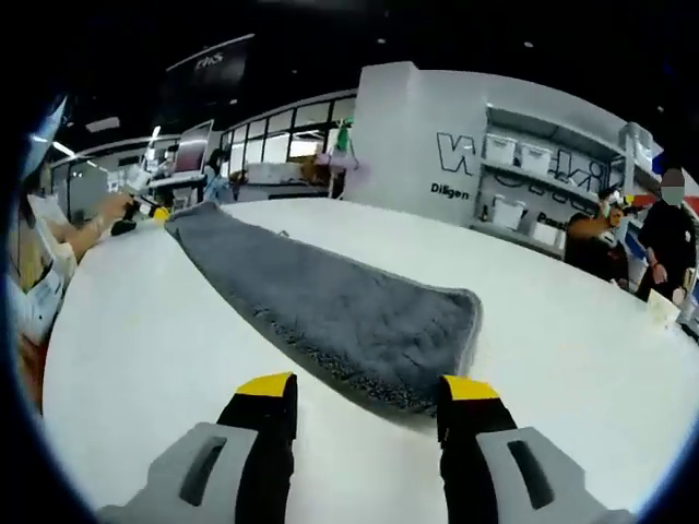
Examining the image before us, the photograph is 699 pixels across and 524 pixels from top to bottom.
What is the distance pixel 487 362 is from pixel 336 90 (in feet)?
14.90

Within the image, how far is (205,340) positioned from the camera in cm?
14.8

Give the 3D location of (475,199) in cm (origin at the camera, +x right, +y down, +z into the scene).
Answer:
(122.0, -79.4, 219.9)

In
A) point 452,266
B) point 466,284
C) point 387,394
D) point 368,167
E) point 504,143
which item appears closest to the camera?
point 387,394

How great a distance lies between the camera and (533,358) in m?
0.17

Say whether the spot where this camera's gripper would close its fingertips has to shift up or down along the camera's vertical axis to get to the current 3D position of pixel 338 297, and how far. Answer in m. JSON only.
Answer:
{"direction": "up", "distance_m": 0.031}

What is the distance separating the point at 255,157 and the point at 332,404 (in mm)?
6021

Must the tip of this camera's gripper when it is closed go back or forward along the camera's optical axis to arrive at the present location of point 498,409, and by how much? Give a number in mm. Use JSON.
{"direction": "back", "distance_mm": 60}

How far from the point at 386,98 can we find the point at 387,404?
3.13 meters

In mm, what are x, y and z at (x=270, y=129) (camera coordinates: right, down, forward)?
(-2120, -3296, 4261)

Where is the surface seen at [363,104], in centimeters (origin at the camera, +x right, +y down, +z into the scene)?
(0.6, -218.1, 241.4)

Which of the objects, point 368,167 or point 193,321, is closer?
point 193,321

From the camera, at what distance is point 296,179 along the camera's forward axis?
2.60m

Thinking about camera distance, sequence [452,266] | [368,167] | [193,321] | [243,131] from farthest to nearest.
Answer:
[243,131] > [368,167] > [452,266] > [193,321]

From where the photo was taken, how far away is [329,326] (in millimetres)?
174

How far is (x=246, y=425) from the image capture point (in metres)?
0.06

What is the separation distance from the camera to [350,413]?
0.12m

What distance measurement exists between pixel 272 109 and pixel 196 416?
584.8 cm

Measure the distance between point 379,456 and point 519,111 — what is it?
7.587ft

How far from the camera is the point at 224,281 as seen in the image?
223 mm

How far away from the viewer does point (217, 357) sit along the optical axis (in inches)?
5.33

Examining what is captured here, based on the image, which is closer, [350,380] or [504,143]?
[350,380]

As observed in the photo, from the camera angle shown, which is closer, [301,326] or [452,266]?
[301,326]

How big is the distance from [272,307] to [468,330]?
0.550 feet

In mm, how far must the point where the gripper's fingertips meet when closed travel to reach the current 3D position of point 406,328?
60

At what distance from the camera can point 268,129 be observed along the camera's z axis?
14.091ft

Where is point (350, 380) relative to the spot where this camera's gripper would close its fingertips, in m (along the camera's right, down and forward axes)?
(-0.019, 0.010, 0.002)
